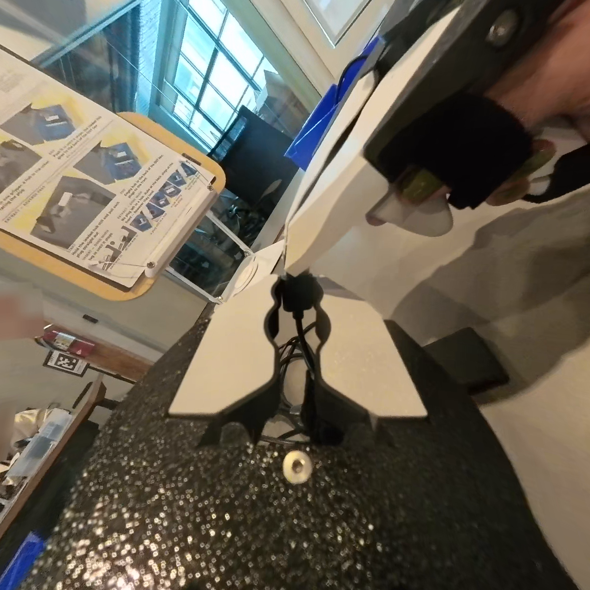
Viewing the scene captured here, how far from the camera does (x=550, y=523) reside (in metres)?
0.09

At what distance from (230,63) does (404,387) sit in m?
5.78

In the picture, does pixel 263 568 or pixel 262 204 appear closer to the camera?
pixel 263 568

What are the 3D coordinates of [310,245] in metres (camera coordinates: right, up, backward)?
(0.006, 0.020, -0.100)

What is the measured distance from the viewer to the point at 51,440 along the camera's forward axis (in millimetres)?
1291

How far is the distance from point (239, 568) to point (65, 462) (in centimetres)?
187.6

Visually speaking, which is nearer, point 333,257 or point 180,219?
point 333,257

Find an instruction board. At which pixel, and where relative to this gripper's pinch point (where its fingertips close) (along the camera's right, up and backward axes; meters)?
(96, 191), offset (-0.342, 0.168, -0.281)

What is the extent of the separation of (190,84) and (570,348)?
259.01 inches

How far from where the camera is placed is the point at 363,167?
78mm

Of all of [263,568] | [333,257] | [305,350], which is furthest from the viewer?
[333,257]

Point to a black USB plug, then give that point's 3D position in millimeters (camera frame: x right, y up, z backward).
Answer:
(296, 298), at (1, -2, -124)

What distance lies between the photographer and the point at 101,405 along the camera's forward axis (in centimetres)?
157.6

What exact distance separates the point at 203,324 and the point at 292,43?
4698 millimetres

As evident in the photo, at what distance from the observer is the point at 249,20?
324.3cm

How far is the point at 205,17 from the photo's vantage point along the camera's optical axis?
3.74m

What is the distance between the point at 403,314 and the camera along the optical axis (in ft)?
0.63

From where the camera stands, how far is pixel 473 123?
74 millimetres

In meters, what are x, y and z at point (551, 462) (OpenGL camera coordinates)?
(0.104, -0.067, -0.100)
